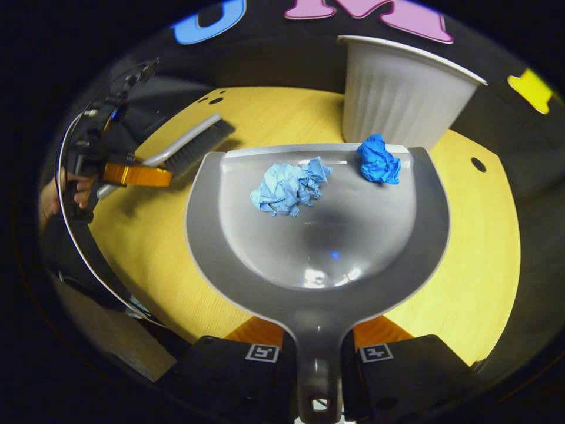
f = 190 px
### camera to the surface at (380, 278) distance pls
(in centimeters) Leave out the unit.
11.5

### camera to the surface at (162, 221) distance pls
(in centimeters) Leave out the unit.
23.0

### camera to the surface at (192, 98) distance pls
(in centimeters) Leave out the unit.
47.7

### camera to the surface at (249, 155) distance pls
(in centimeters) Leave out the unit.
16.8

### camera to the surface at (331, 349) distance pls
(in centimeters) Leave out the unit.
6.9

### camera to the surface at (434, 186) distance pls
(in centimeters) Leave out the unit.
11.4

